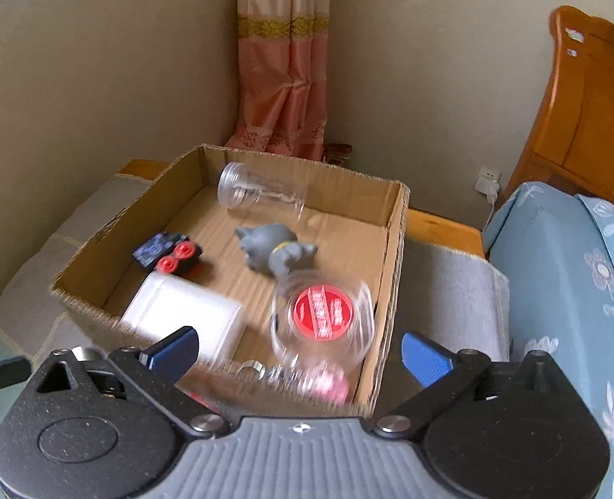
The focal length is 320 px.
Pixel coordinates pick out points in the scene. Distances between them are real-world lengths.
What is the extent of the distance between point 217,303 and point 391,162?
1044mm

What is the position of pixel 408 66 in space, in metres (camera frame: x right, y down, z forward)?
(0.329, -0.595, 0.869)

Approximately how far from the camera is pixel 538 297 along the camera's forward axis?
1.876 feet

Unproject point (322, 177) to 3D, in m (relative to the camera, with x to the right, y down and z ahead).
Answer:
(0.017, -0.079, 0.343)

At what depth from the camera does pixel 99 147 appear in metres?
0.437

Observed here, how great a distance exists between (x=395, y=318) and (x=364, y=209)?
130 mm

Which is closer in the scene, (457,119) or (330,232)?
(330,232)

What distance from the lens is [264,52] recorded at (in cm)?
67.2

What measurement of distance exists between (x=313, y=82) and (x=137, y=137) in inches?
19.43

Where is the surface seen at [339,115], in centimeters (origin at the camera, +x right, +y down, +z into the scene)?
(11.7, -47.9, 106.0)

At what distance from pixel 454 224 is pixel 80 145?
0.581m

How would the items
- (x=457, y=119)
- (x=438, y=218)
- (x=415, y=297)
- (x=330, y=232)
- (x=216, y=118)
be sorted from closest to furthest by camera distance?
1. (x=415, y=297)
2. (x=330, y=232)
3. (x=438, y=218)
4. (x=216, y=118)
5. (x=457, y=119)

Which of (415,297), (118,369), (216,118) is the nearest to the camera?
(118,369)

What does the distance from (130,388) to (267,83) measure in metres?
0.831

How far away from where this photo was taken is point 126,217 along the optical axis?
264mm

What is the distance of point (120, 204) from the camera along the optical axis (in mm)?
374

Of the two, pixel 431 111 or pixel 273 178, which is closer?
pixel 273 178

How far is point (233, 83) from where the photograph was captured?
2.625 ft

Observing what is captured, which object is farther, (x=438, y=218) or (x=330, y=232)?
(x=438, y=218)

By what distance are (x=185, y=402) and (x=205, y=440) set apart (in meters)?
0.015

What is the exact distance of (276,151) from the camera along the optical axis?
2.722 ft

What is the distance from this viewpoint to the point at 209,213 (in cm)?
35.4

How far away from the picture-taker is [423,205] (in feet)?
3.940
